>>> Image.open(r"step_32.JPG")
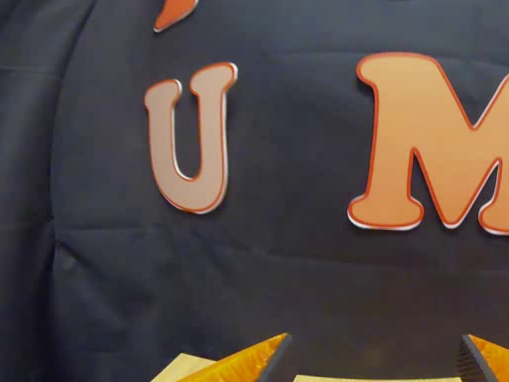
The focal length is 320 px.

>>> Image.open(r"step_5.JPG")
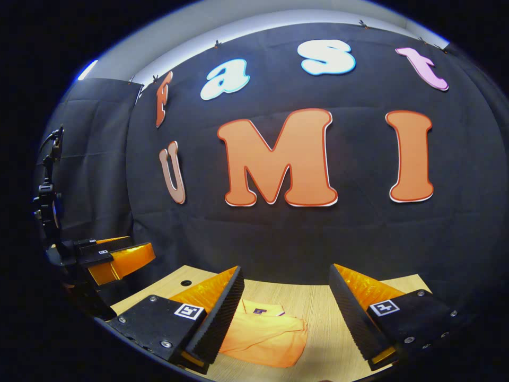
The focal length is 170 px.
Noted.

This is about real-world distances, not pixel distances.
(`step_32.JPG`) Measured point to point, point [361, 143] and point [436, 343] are 446 mm apart.
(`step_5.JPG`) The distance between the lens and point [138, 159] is 764 mm.
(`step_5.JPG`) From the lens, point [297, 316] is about 377 mm away.
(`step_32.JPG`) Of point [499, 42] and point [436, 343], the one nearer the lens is point [499, 42].
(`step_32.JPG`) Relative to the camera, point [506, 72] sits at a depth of 378 mm.
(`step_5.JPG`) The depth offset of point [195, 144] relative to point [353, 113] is 217 mm.
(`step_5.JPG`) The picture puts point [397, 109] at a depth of 305 mm.
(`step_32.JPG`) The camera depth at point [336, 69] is 493 mm.
